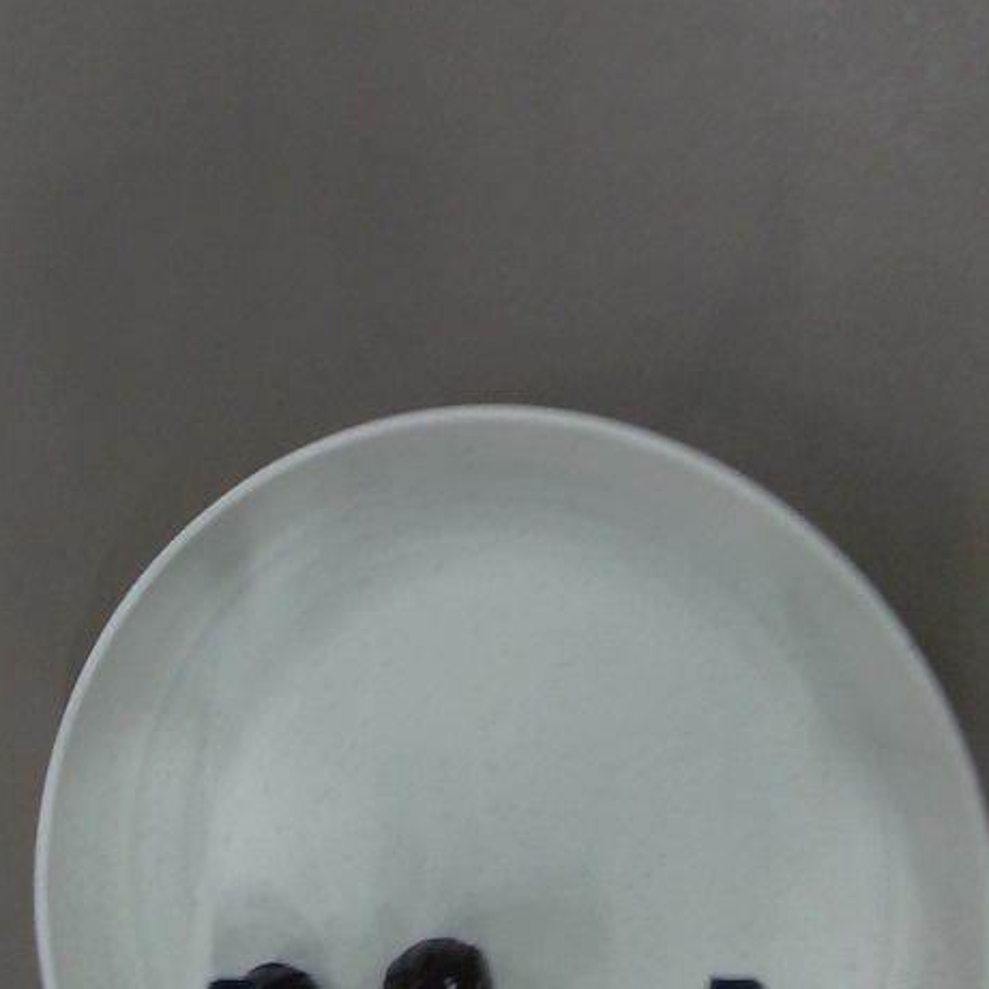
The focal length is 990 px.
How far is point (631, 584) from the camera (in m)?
0.222
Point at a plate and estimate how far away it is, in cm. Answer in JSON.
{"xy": [505, 678], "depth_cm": 22.8}
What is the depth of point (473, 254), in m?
0.247
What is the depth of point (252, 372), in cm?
25.5
